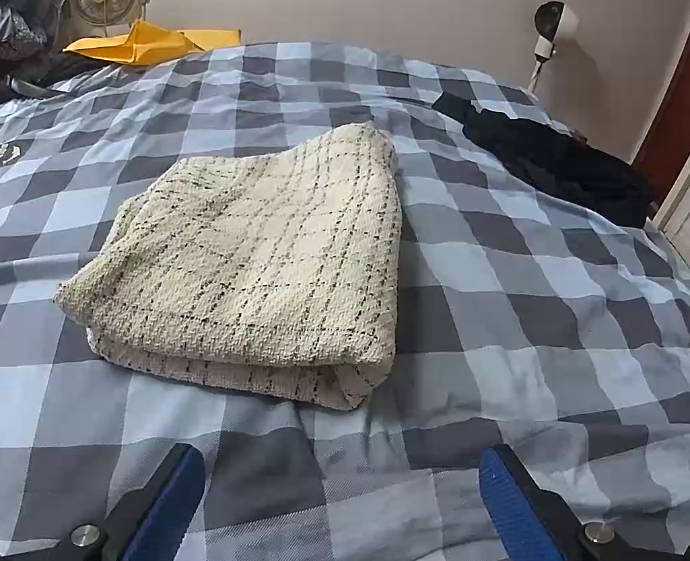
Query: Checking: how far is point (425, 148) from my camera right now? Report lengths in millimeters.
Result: About 641 mm.
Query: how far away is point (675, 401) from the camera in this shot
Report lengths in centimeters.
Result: About 31.7 cm.
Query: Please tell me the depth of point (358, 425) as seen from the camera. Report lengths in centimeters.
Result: About 26.8 cm.
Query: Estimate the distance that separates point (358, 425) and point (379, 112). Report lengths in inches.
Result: About 23.2 in.
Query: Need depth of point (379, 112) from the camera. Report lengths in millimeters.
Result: About 698 mm.
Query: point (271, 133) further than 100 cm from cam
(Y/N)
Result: N.
